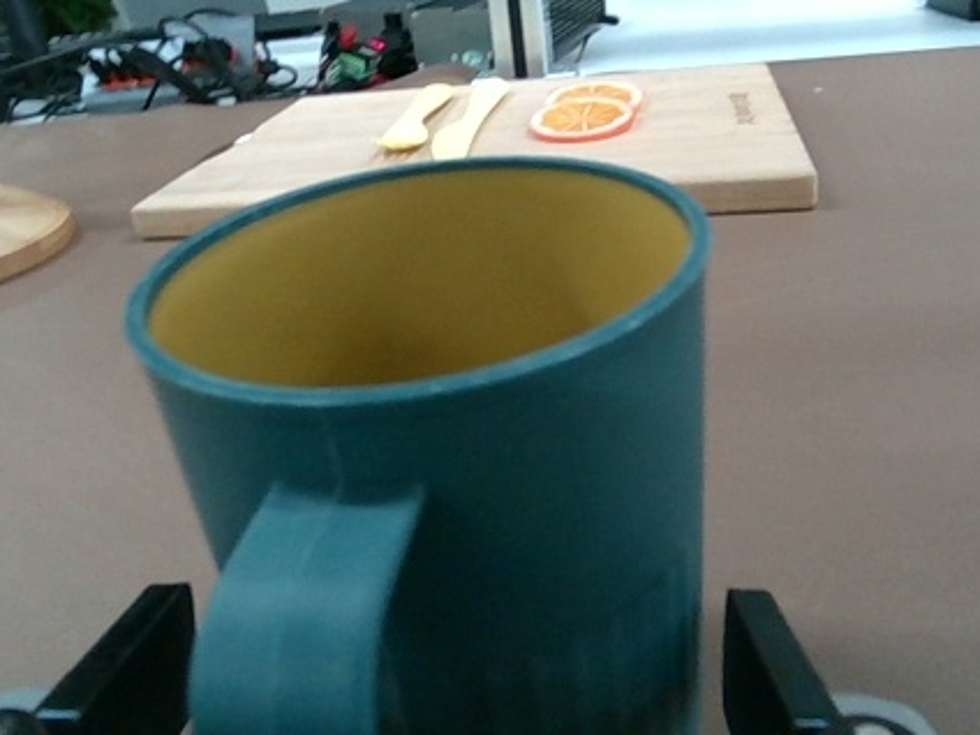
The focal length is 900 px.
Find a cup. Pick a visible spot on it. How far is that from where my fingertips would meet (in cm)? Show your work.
Where the fingertips would meet: at (459, 640), depth ≈ 16.4 cm
Cup: at (470, 454), depth ≈ 9.8 cm
Forward = object depth - fingertip depth = 9.8 - 16.4 = -6.6 cm
Right of the fingertips ≈ 0.5 cm
Down from the fingertips ≈ -4.6 cm
Distance = √(forward² + right² + down²) = √((-6.6)² + 0.5² + (-4.6)²) = 8.1 cm
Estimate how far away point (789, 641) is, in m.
0.130
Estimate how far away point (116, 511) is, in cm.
24.3
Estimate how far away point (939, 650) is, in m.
0.171
